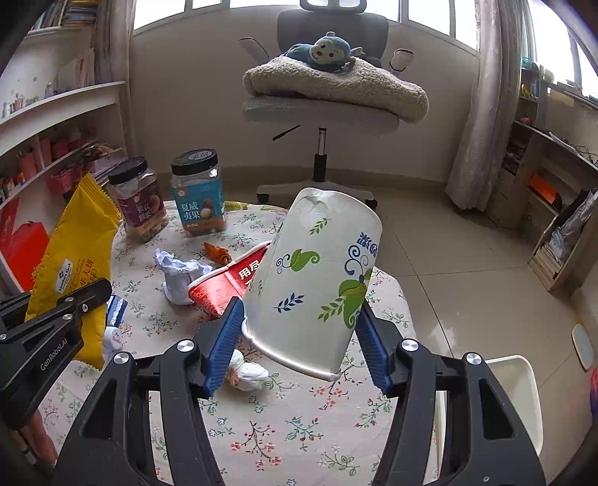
(1) Which direction would be a mistaken instruction for sliding from the white paper cup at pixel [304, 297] over to the white tissue wad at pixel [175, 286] in this image, right or left?
Solution: right
(2) If the arm must grab whichever item is horizontally nearer the left edge of the image, which does it take, the white paper cup or the white tissue wad?
Solution: the white tissue wad
